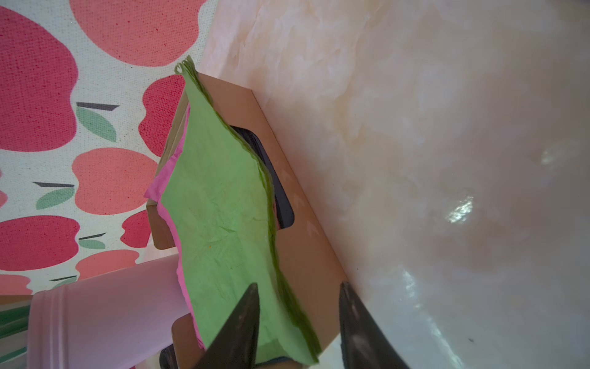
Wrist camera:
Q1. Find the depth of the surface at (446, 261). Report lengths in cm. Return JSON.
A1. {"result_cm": 10.6}

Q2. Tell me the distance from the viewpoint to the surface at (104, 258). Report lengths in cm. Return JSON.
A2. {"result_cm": 53.8}

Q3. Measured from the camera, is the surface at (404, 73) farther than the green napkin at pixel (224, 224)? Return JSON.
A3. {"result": false}

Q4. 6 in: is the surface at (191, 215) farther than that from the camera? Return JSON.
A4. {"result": true}

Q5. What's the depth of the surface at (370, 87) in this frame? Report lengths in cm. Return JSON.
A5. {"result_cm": 12.7}

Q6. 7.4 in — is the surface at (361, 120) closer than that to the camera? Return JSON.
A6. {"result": true}

